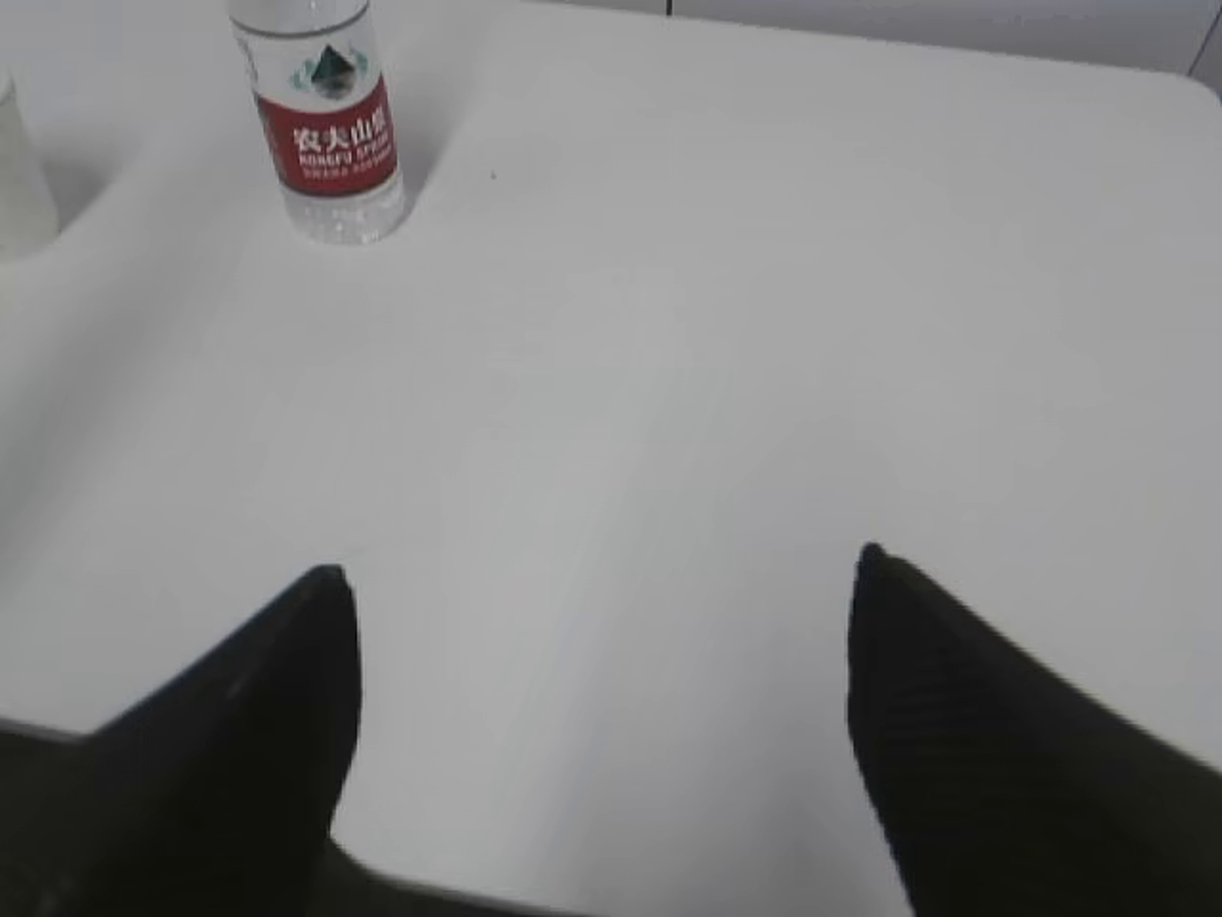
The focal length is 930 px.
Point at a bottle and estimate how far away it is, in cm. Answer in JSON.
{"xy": [312, 52], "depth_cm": 41.4}
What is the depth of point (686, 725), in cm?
33.9
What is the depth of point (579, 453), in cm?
41.5
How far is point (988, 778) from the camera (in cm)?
8.4
